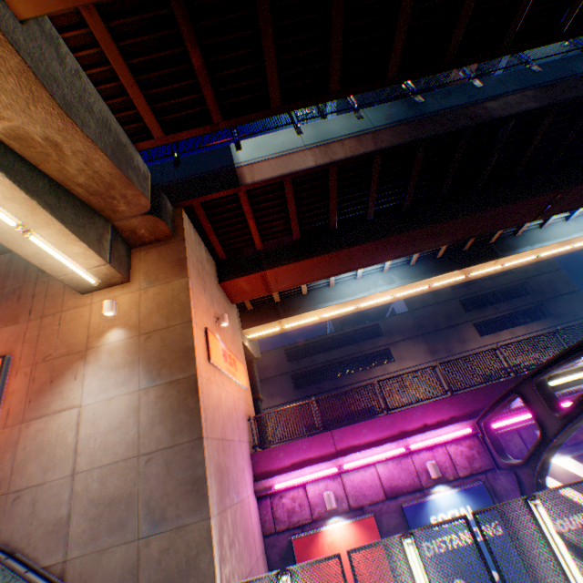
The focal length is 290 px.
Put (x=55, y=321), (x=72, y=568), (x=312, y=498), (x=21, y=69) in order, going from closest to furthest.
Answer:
(x=21, y=69)
(x=72, y=568)
(x=55, y=321)
(x=312, y=498)

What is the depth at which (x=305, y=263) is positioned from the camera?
43.2 ft

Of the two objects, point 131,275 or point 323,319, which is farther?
point 323,319

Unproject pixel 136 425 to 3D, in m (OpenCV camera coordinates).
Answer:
(-3.71, 3.21, 6.96)

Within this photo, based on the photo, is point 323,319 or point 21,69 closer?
point 21,69

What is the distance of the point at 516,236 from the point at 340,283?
1166 cm

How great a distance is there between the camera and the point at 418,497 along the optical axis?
29.8 feet

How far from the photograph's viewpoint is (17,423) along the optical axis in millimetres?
7293

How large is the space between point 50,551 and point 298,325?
1455 centimetres

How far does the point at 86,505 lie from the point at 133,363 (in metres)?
3.06

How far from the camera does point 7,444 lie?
23.2ft

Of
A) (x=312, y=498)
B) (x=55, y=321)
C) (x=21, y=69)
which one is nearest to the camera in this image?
(x=21, y=69)

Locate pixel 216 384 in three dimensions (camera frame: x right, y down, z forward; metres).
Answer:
(-2.22, 2.76, 8.62)

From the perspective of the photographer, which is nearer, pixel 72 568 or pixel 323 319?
pixel 72 568

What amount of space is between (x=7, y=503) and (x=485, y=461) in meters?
12.9

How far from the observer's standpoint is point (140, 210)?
8.69m

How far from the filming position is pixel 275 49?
24.9 ft

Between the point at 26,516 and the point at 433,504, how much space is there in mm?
10509

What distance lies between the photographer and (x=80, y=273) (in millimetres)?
7973

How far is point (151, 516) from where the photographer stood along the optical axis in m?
6.07

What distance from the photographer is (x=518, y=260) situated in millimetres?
18844

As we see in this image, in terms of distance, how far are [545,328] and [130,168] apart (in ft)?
131

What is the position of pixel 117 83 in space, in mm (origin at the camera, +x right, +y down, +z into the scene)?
(-4334, -5171, 7242)
